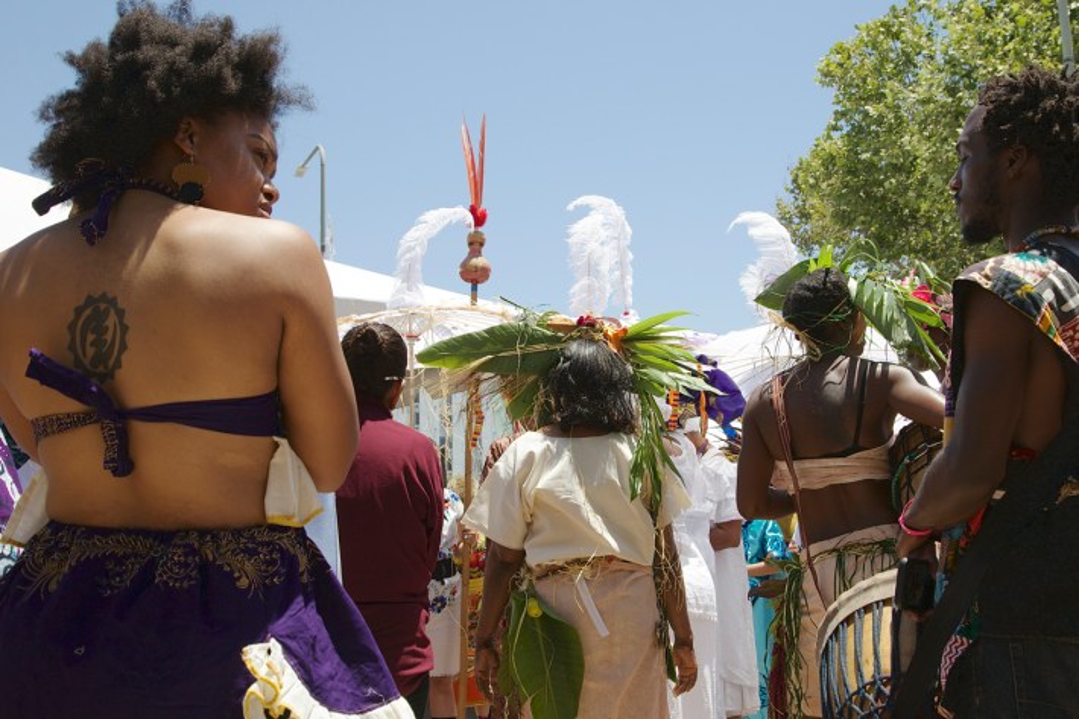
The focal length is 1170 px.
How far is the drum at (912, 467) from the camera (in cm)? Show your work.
Endpoints: (940, 429), (894, 509)
Real size ≈ 33.9 cm
Size in pixels = √((940 − 894)² + (509 − 429)²) = 92 px
Distance = focal length × real size / size in pixels = 1170 × 33.9 / 92 = 431.1 cm
